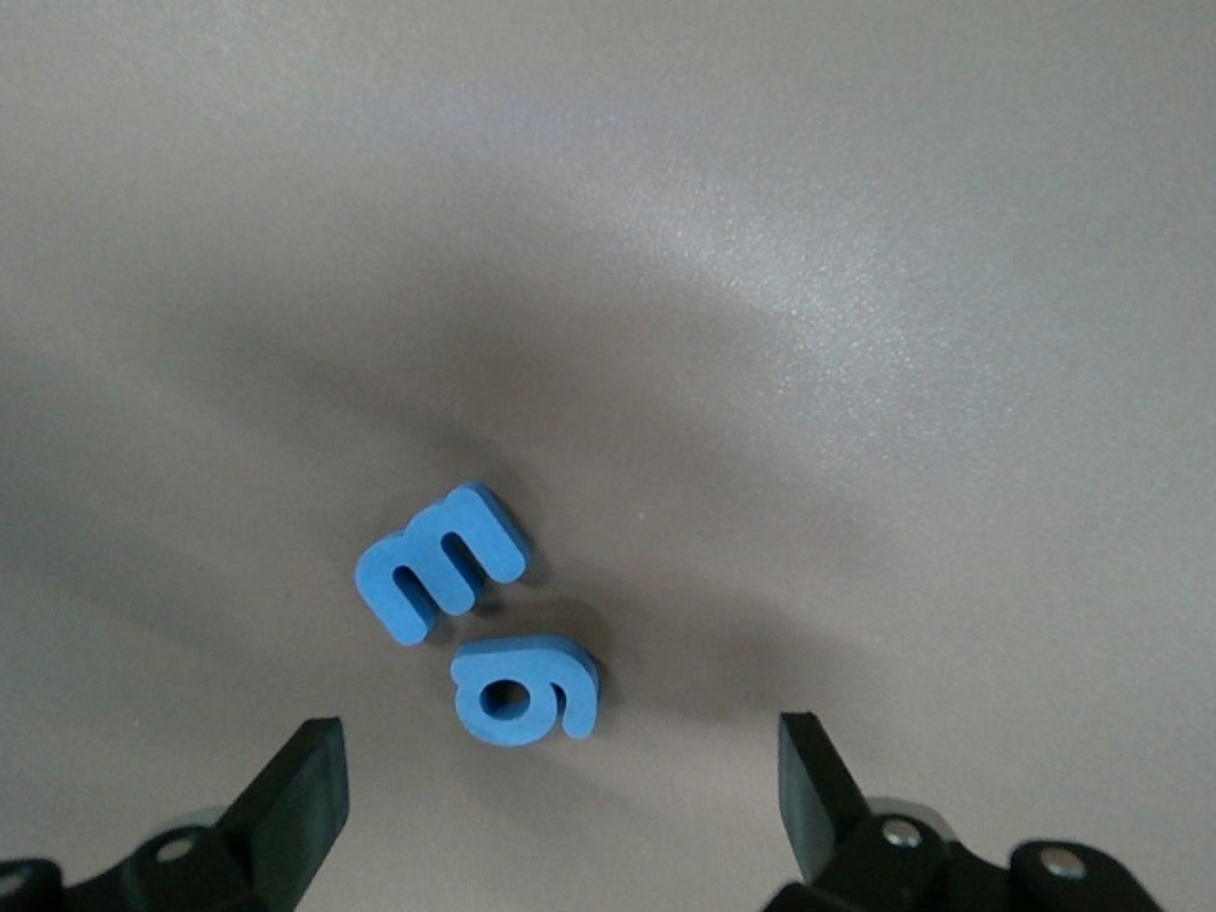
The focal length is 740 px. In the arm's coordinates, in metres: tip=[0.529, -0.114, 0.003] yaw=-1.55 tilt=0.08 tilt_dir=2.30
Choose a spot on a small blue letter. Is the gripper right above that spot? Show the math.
Small blue letter: pixel (546, 665)
Where the gripper would land: (566, 715)
Error right in the picture ≈ -0.005 m
Error up in the picture ≈ 0.012 m
Picture right, in the arm's axes = (cos(yaw), sin(yaw)) = (cos(-1.55), sin(-1.55)) = (0.021, -1.000)
Picture up, in the arm's axes = (-sin(yaw), cos(yaw)) = (1.000, 0.021)
Move = error right · picture right + error up · picture up = -0.005 · (0.021, -1.000) + 0.012 · (1.000, 0.021) = (0.012, 0.005) m
New position = tip + move = (0.529, -0.114) + (0.012, 0.005) = (0.541, -0.109) m
Length of the move = √(0.012² + 0.005²) = 0.013 m
Lined up (within 0.02 m)? 0.013 < 0.02, so yes
